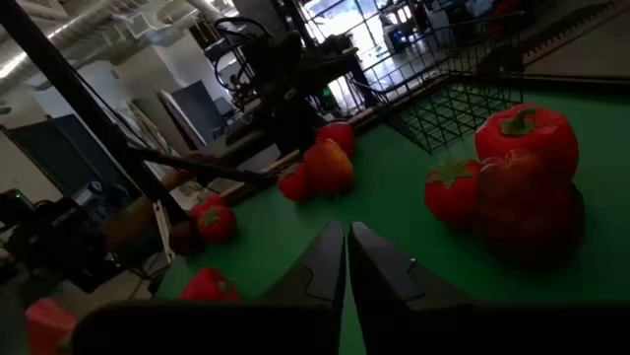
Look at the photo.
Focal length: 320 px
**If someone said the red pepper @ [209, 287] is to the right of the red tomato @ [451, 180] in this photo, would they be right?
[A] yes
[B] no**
[B] no

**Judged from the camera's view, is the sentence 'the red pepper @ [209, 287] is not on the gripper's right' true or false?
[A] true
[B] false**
[A] true

